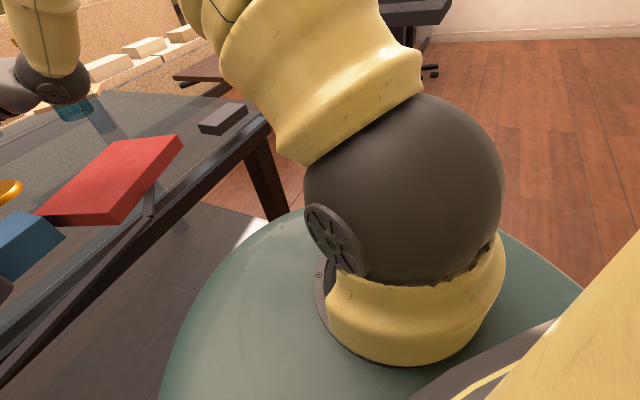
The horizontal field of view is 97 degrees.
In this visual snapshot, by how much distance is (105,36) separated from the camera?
241.8 cm

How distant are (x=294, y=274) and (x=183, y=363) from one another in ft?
0.37

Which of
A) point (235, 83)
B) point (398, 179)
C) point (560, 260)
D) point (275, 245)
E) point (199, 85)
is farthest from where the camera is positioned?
point (199, 85)

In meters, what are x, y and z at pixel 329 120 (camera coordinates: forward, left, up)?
(0.132, -0.004, 0.037)

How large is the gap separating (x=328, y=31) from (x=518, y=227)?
1.38 meters

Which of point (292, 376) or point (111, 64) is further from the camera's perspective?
point (111, 64)

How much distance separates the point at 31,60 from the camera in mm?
344

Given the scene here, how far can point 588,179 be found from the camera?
52.98 inches

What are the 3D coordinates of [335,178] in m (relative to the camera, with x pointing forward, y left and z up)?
(0.138, -0.007, 0.010)

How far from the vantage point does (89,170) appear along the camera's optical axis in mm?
546

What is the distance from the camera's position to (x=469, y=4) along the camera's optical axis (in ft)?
9.00

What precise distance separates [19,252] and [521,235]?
1.48m

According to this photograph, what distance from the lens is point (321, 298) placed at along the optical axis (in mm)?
246

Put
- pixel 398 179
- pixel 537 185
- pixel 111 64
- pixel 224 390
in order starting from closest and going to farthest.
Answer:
pixel 398 179 → pixel 224 390 → pixel 537 185 → pixel 111 64

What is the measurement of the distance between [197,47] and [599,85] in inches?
123.93

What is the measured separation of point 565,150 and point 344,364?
1871mm

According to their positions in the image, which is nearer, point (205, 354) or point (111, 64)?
point (205, 354)

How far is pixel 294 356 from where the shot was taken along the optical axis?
22.0 cm

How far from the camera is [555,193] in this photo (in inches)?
51.77

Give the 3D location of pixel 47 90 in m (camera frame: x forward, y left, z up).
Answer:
(0.370, 0.353, 0.142)

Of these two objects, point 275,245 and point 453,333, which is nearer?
point 453,333

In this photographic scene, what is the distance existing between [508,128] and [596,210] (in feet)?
2.33

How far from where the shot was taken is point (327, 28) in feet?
0.42
